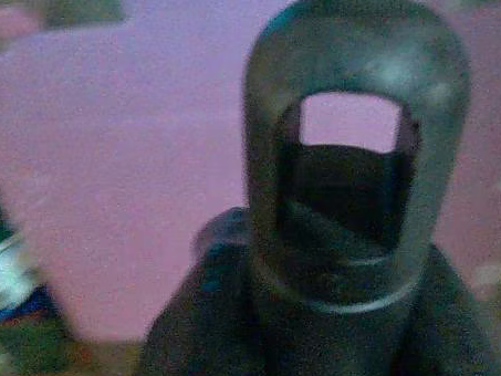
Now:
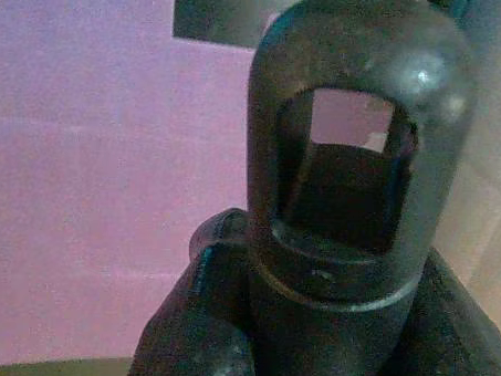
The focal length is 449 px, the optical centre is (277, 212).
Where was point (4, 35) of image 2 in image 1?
[162, 41]
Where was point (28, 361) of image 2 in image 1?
hidden
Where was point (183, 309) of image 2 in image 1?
on the gripper
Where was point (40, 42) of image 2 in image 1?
[190, 39]
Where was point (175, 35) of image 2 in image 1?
hidden
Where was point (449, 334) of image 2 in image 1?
on the gripper
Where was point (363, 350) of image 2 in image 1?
on the gripper
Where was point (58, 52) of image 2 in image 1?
[205, 45]
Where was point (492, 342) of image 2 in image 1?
on the gripper
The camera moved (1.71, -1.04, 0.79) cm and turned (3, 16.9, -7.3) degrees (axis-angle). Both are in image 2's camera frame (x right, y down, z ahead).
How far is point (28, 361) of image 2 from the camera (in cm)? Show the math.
Match in image 1: hidden, so can't triangulate
Depth by eye ≈ 46.9 cm
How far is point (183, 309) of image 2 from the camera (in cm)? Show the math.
Match in image 1: it moves with the camera, so can't triangulate
Depth by eye ≈ 6.4 cm
